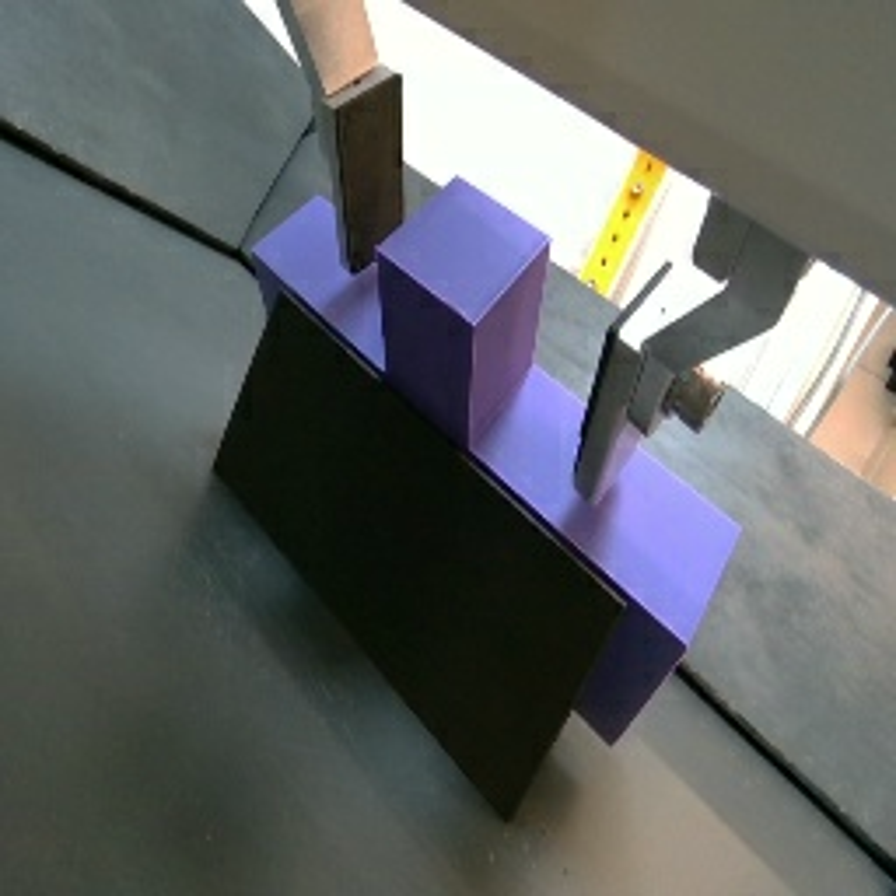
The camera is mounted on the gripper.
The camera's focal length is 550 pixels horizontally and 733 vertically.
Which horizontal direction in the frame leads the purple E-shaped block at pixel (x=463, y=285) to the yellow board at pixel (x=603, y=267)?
Right.
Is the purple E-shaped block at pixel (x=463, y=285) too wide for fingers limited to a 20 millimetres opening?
Yep.
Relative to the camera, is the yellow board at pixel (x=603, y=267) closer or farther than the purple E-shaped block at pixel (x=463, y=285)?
Farther.
